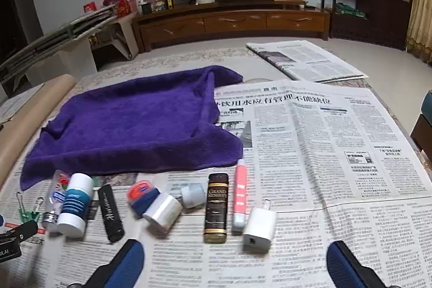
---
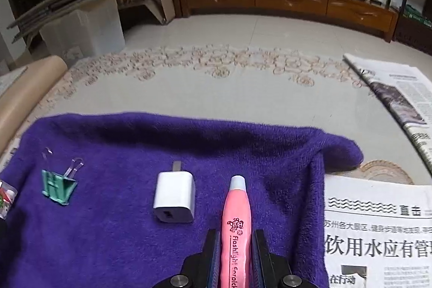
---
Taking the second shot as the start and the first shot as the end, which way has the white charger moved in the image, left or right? right
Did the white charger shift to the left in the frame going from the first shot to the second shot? yes
